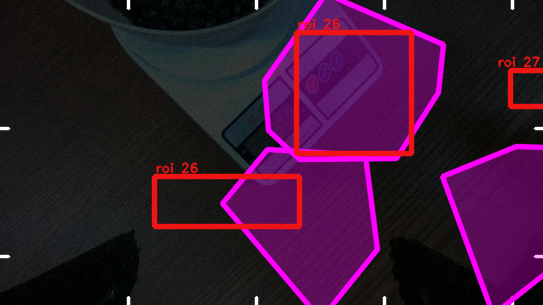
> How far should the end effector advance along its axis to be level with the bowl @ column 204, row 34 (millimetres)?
78 mm.
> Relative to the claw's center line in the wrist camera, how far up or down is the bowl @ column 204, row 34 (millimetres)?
Up: 65 mm.
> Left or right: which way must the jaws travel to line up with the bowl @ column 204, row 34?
Left.
